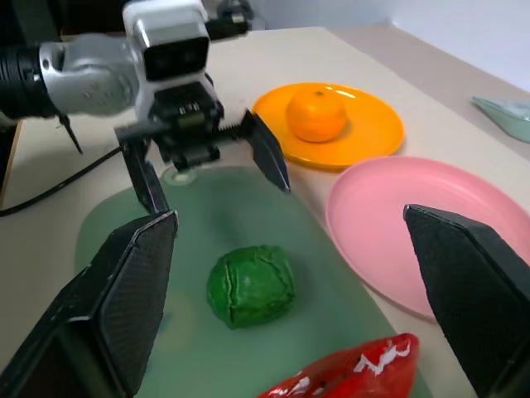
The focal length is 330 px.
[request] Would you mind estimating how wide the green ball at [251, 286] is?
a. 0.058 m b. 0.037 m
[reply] a
